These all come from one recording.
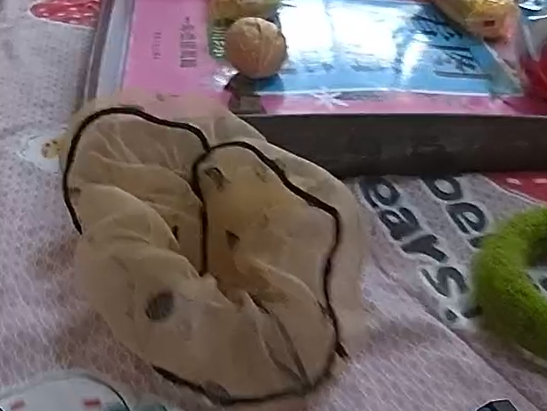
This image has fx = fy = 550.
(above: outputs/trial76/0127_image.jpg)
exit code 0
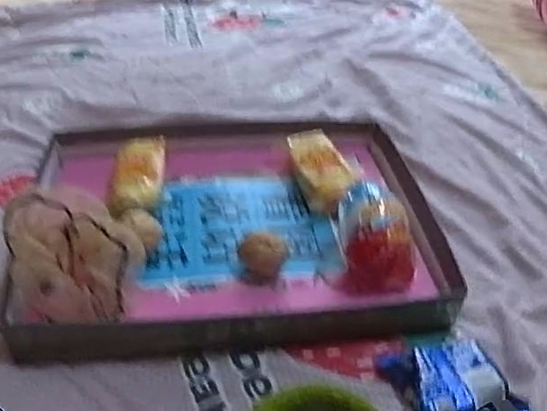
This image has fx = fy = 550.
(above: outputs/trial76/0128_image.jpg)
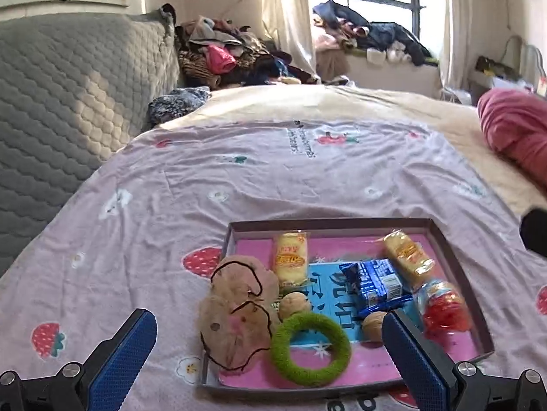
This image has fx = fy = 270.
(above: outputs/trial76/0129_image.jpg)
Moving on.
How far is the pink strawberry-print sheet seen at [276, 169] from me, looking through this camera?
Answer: 525 millimetres
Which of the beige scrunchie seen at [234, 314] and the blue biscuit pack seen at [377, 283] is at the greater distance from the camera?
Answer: the blue biscuit pack
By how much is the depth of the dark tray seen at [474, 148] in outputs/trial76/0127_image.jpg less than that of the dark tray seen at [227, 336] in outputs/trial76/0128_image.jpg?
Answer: 103 millimetres
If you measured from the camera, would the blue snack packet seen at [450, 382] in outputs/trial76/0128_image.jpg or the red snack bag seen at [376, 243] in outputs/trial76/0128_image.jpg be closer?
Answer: the blue snack packet
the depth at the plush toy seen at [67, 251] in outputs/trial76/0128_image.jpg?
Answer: 355 millimetres
